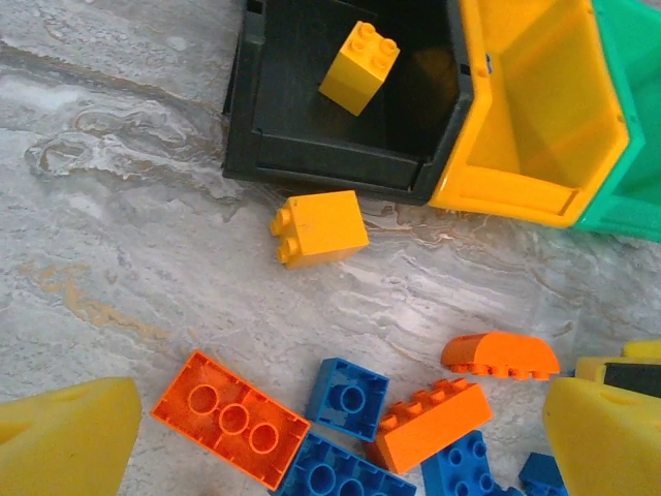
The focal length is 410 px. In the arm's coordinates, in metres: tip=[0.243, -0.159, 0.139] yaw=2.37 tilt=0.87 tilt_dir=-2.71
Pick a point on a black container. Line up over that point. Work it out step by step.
Black container: at (292, 136)
Spot straight below the gripper: (250, 398)
Offset right in the image ≈ 0.005 m
Offset up in the image ≈ 0.124 m
Image right, in the arm's axes = (cos(yaw), sin(yaw)) = (cos(2.37), sin(2.37)) = (-0.717, 0.697)
Image up, in the arm's axes = (-sin(yaw), cos(yaw)) = (-0.697, -0.717)
Move = offset right * image right + offset up * image up = 0.005 * (-0.717, 0.697) + 0.124 * (-0.697, -0.717) = (-0.090, -0.085) m
Goal = tip + move = (0.243, -0.159) + (-0.090, -0.085) = (0.153, -0.244) m
Distance to move = sqrt((-0.090)^2 + (-0.085)^2) = 0.124 m
Lined up before the move (within 0.02 m)? 0.124 >= 0.02, so no
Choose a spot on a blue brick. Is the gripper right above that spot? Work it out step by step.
Blue brick: at (347, 397)
Spot straight below the gripper: (250, 398)
Offset right in the image ≈ 0.050 m
Offset up in the image ≈ 0.001 m
Image right, in the arm's axes = (cos(yaw), sin(yaw)) = (cos(2.37), sin(2.37)) = (-0.717, 0.697)
Image up, in the arm's axes = (-sin(yaw), cos(yaw)) = (-0.697, -0.717)
Move = offset right * image right + offset up * image up = 0.050 * (-0.717, 0.697) + 0.001 * (-0.697, -0.717) = (-0.037, 0.034) m
Goal = tip + move = (0.243, -0.159) + (-0.037, 0.034) = (0.206, -0.125) m
Distance to move = sqrt((-0.037)^2 + 0.034^2) = 0.050 m
Lined up (within 0.02 m)? 0.050 >= 0.02, so no
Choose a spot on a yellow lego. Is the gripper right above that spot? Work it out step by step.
Yellow lego: at (364, 62)
Spot straight below the gripper: (250, 398)
Offset right in the image ≈ 0.046 m
Offset up in the image ≈ 0.187 m
Image right, in the arm's axes = (cos(yaw), sin(yaw)) = (cos(2.37), sin(2.37)) = (-0.717, 0.697)
Image up, in the arm's axes = (-sin(yaw), cos(yaw)) = (-0.697, -0.717)
Move = offset right * image right + offset up * image up = 0.046 * (-0.717, 0.697) + 0.187 * (-0.697, -0.717) = (-0.163, -0.102) m
Goal = tip + move = (0.243, -0.159) + (-0.163, -0.102) = (0.080, -0.261) m
Distance to move = sqrt((-0.163)^2 + (-0.102)^2) = 0.192 m
Lined up (within 0.02 m)? 0.192 >= 0.02, so no
